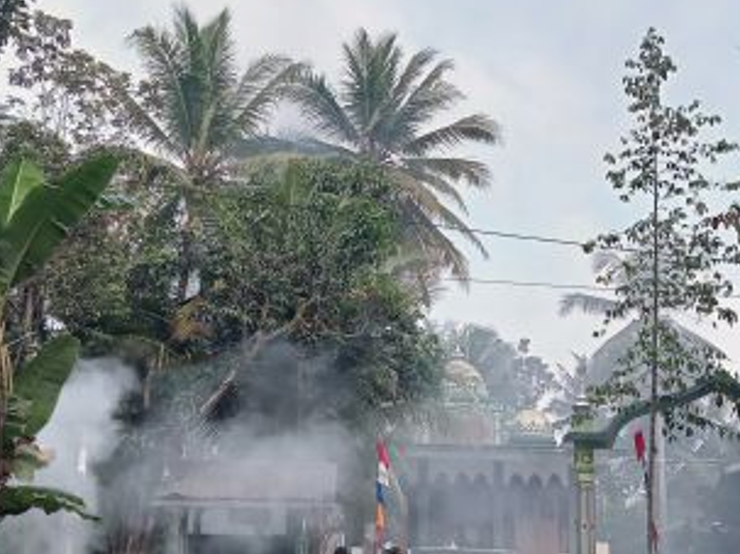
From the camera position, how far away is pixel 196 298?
78.3ft

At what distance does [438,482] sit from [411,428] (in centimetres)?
147

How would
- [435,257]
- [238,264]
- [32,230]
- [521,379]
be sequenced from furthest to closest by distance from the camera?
[521,379] > [435,257] > [238,264] > [32,230]

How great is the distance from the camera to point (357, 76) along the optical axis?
31.0 m

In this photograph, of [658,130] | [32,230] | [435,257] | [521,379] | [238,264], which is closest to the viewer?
[32,230]

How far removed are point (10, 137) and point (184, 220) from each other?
6.36 meters

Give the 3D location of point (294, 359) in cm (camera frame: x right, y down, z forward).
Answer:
(-159, 172, 2445)

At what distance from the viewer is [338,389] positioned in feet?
81.0

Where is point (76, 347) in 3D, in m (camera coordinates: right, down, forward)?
(-2.94, 0.70, 11.73)

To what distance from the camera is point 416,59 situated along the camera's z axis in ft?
102

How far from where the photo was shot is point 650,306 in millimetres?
15732

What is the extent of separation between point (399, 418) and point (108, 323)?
6.95 meters

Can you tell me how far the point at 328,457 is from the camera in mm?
24489

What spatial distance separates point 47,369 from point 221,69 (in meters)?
17.2

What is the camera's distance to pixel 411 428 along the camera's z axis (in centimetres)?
2918

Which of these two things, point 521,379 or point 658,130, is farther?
point 521,379

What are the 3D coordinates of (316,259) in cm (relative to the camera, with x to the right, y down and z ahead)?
(-108, -35, 2329)

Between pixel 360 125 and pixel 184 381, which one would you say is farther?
pixel 360 125

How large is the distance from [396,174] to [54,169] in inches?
426

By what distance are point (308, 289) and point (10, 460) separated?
12.6 m

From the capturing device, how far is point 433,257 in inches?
1206

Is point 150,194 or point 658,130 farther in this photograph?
point 150,194

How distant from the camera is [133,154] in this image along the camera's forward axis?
2483 cm
